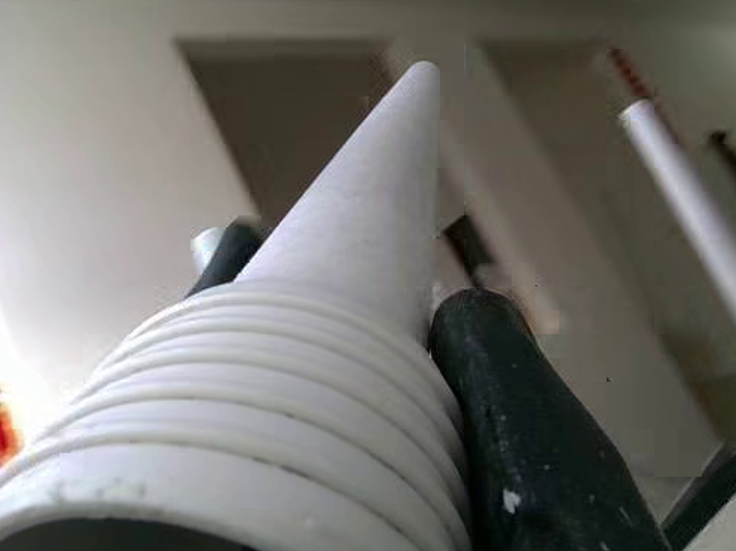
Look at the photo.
Tell which is farther away: the spot at (149, 462) or the spot at (423, 201). the spot at (423, 201)
If I'm looking through this camera, how far away is the spot at (492, 395)? 6.8 cm
How much distance lies between the spot at (170, 532) and the spot at (335, 392), point to point? 3.1 cm
What's the camera depth reading for the spot at (335, 392)? 7.0 cm
